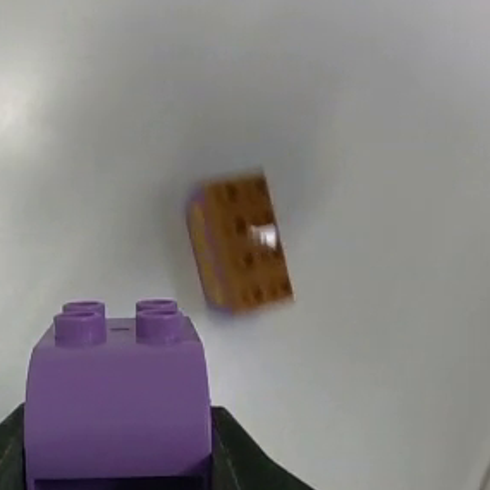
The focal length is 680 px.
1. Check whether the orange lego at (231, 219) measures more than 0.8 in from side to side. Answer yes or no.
Yes
